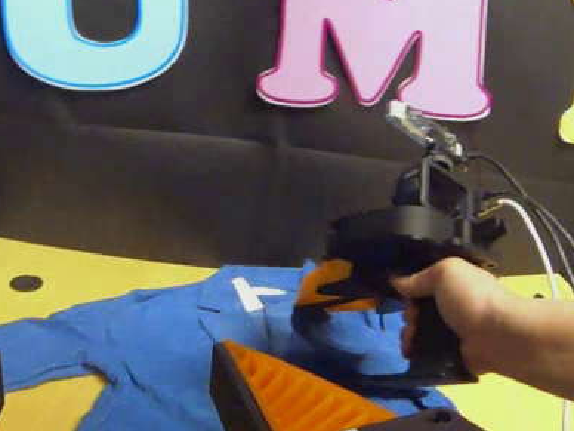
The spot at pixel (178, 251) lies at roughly 31.2 inches from the camera.
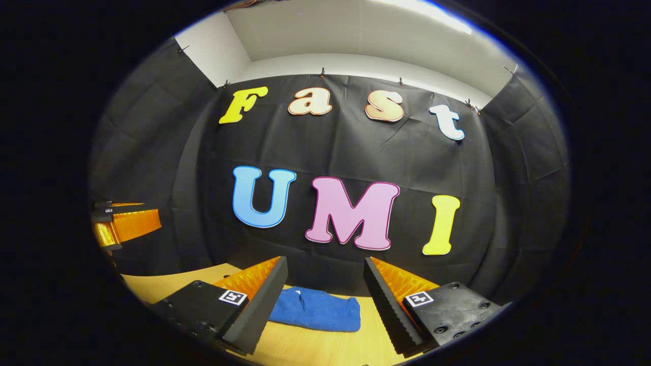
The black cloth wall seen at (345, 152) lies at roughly 26.3 inches from the camera.
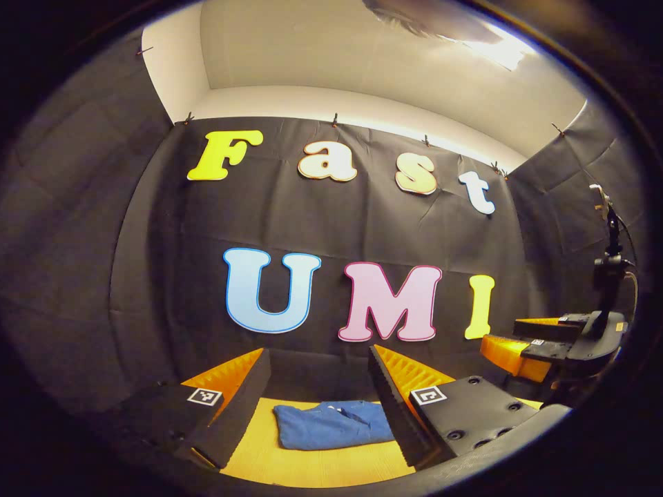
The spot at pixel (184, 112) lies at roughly 42.6 inches from the camera.
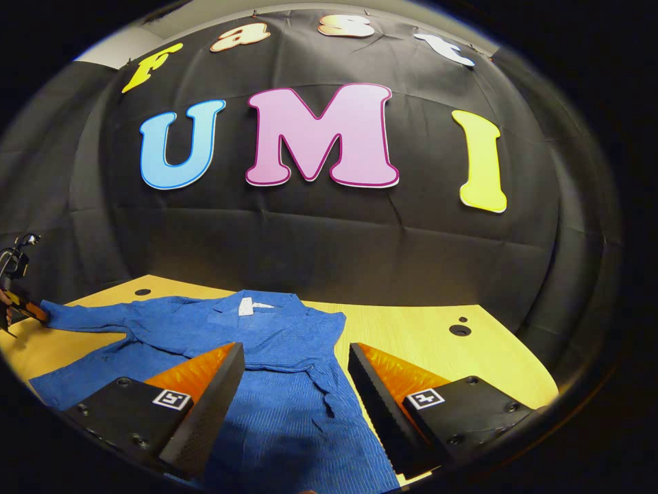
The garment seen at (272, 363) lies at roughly 11.0 inches from the camera.
